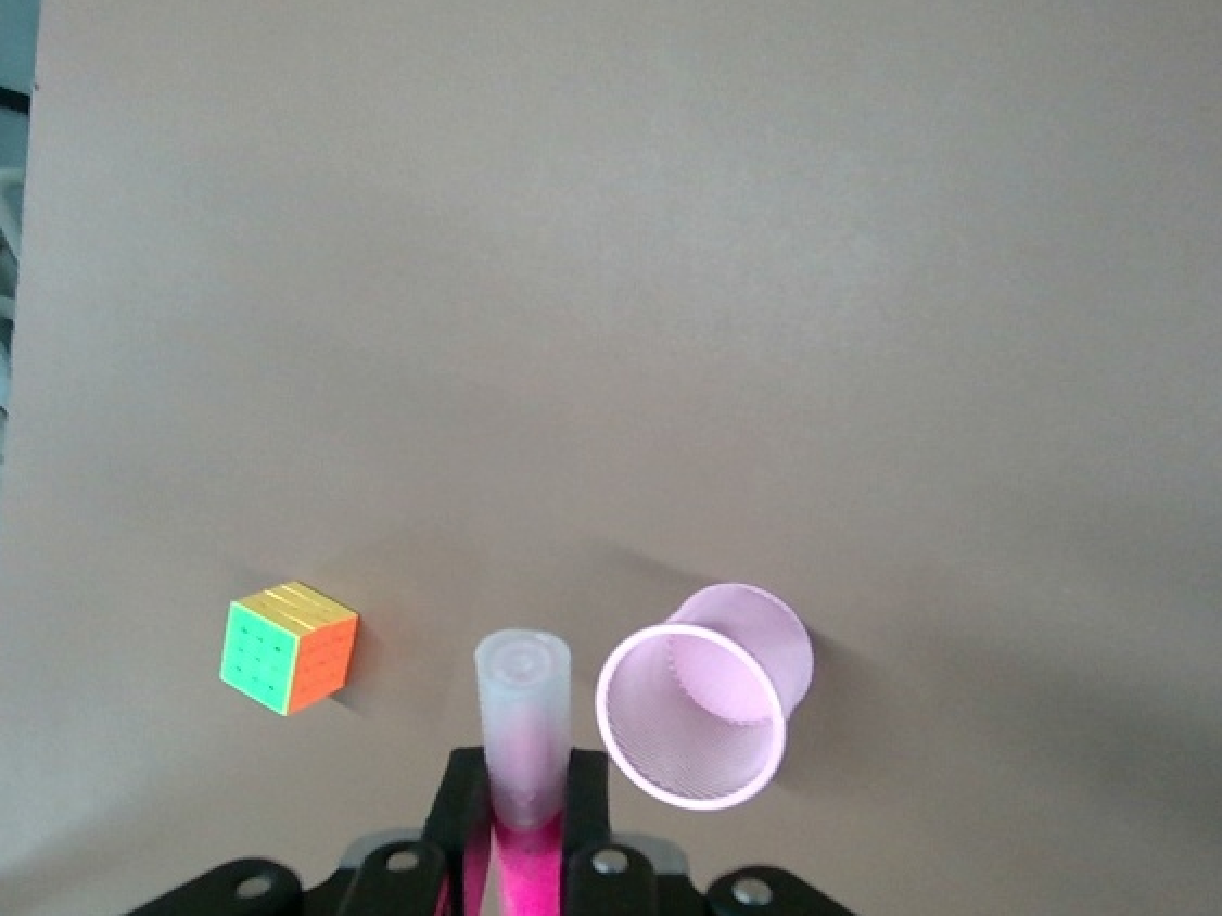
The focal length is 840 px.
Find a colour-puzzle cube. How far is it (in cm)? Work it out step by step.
Location: (289, 650)
Edges: (271, 710), (302, 584)
Size in pixels = sqrt((302 - 271)^2 + (710 - 584)^2) = 130 px
Actual size: about 9.0 cm
Distance = focal length * actual size / size in pixels = 840 * 9.0 / 130 = 58.2 cm
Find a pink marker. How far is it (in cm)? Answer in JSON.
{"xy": [524, 734], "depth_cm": 14.3}
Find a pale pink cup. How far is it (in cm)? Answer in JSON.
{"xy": [697, 704], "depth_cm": 47.9}
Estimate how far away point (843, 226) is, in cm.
41.0
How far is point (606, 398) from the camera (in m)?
0.479
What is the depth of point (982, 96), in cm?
37.6
